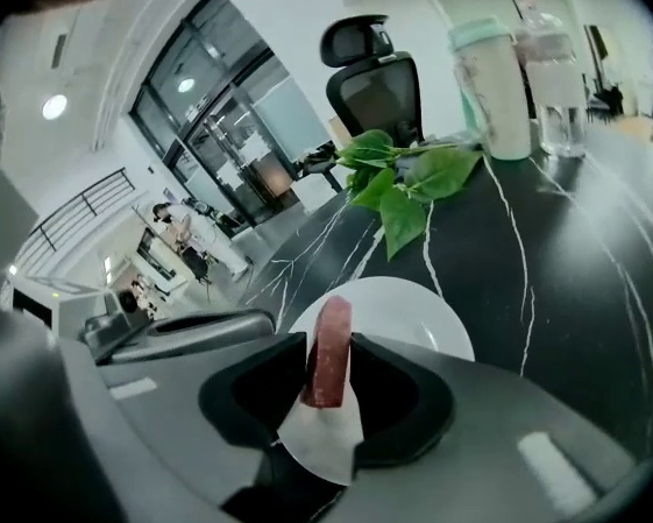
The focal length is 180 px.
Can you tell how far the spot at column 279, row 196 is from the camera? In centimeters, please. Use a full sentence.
In camera coordinates, the spot at column 279, row 196 has a depth of 343.0 cm.
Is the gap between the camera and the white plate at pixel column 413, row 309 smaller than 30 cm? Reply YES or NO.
YES
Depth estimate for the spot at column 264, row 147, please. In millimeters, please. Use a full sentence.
The range from the camera to the spot at column 264, row 147 is 2744 mm.
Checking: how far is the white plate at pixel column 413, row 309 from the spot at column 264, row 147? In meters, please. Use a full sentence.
Taking depth into account, the white plate at pixel column 413, row 309 and the spot at column 264, row 147 are 3.567 m apart.
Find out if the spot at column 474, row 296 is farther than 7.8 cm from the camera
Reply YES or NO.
YES
